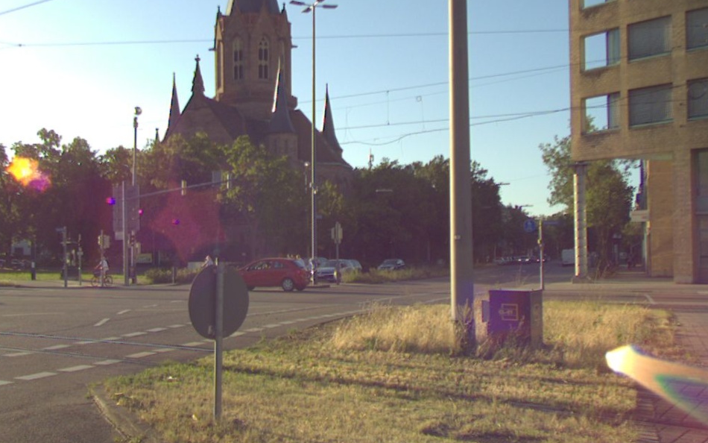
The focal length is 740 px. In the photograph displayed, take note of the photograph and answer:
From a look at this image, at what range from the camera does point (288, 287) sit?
1278 inches

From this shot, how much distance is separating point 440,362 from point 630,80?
37308 millimetres

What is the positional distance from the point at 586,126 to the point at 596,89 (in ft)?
7.01

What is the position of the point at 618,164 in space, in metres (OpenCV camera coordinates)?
(17.26, -3.68, 52.90)

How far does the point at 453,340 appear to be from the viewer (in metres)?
10.3

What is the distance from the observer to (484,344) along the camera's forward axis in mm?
10260

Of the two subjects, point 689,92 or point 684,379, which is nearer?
point 684,379

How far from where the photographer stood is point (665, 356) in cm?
1005

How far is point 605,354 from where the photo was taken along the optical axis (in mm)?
9295

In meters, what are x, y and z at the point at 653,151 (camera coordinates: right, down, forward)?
(15.58, -3.61, 42.41)

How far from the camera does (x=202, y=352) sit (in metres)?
10.7

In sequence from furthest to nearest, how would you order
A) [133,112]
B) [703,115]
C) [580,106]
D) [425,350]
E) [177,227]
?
[177,227]
[133,112]
[580,106]
[703,115]
[425,350]

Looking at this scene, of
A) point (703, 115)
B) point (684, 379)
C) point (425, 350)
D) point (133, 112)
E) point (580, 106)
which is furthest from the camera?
point (133, 112)

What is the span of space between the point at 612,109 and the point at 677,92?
3.43 m

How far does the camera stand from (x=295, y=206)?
71.9 m

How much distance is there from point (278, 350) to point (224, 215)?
68642mm

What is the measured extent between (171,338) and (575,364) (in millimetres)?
6505

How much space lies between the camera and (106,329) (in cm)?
1373

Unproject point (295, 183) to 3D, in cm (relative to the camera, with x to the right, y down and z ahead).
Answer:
(-604, -372, 7428)

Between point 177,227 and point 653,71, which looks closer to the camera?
point 653,71

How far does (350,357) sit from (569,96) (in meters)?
38.5

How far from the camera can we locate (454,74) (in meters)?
10.5

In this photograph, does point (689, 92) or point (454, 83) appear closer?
point (454, 83)
